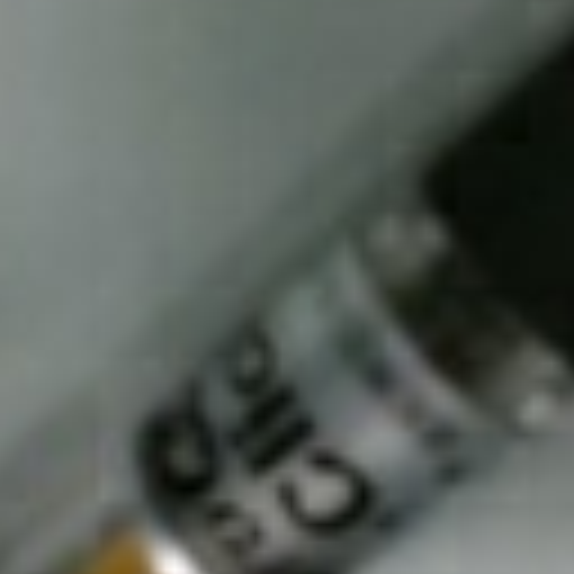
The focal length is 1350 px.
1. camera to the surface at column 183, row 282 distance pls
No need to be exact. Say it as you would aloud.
Sixty-five millimetres.
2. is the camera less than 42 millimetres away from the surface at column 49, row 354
No.
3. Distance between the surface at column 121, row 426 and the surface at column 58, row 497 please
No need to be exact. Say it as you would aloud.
Six millimetres.
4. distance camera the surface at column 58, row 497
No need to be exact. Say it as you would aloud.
Seventy-one millimetres.
